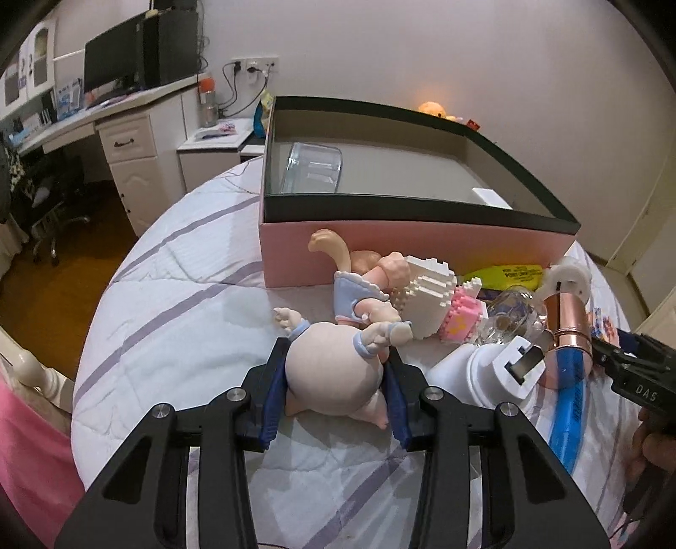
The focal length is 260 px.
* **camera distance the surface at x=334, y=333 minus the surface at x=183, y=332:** -2.2 centimeters
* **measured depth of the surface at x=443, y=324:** 11.9 centimeters
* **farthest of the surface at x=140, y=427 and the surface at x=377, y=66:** The surface at x=377, y=66
